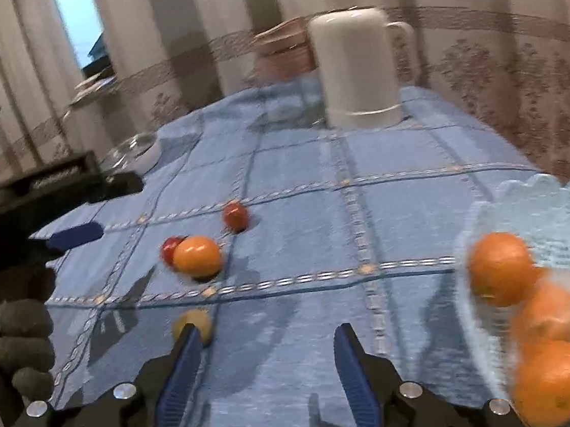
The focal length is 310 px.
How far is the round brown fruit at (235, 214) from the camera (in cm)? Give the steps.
Physical size ≈ 3.1 cm
Edge pixels: (232, 201), (239, 232)
Size in the image = √((239 - 232)² + (232 - 201)²) = 32 px
Depth = focal length × physical size / size in the image = 310 × 3.1 / 32 = 30.0 cm
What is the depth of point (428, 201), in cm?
25.9
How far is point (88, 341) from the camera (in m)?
0.244
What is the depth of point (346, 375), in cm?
9.9
